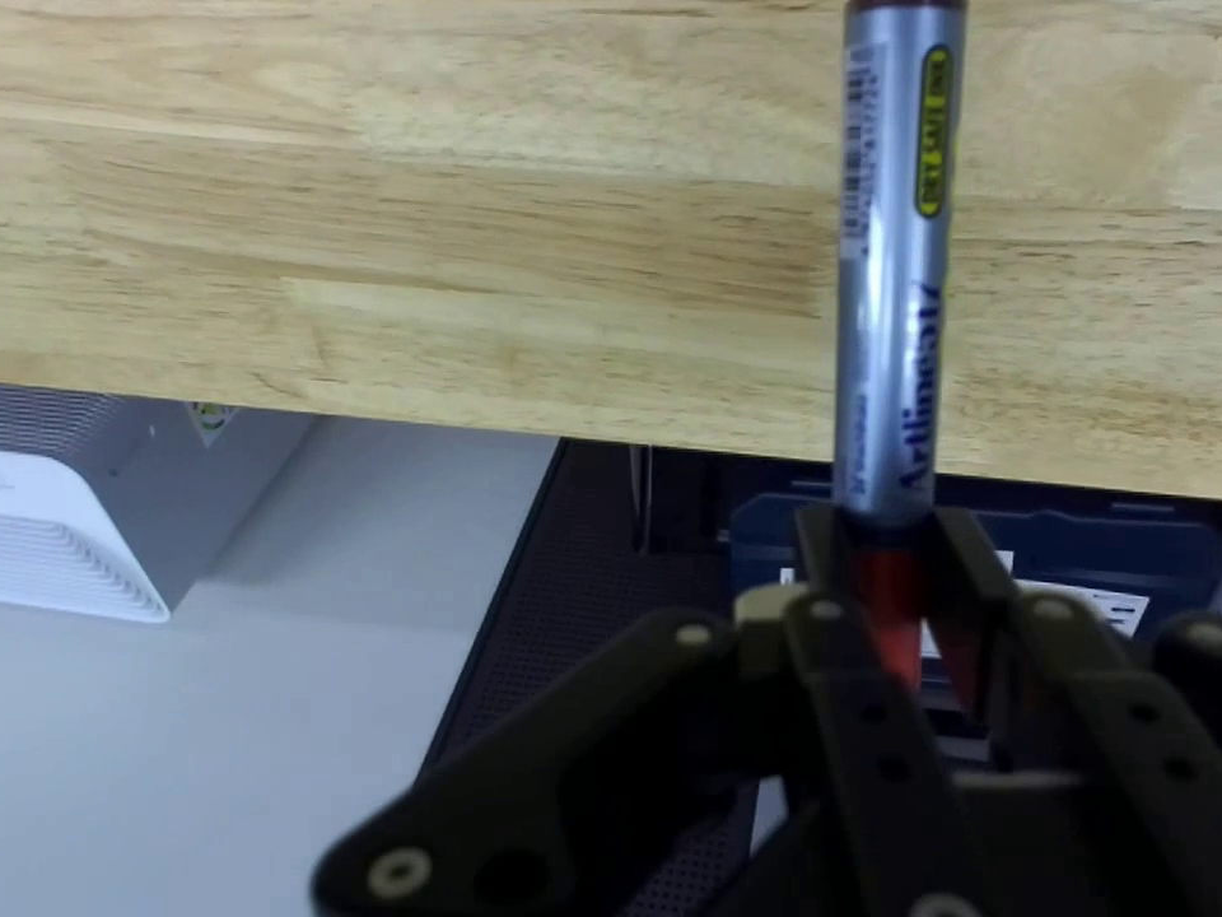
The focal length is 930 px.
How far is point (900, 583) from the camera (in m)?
0.159
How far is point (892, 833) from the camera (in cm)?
7.8
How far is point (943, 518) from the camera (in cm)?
15.9
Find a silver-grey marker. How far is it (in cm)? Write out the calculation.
Position in the image: (906, 335)
Edges: (840, 262), (947, 265)
Apparent size = √((947 - 840)² + (265 - 262)²) = 107 px
Physical size ≈ 1.6 cm
Depth = focal length · physical size / apparent size = 930 · 1.6 / 107 = 13.9 cm
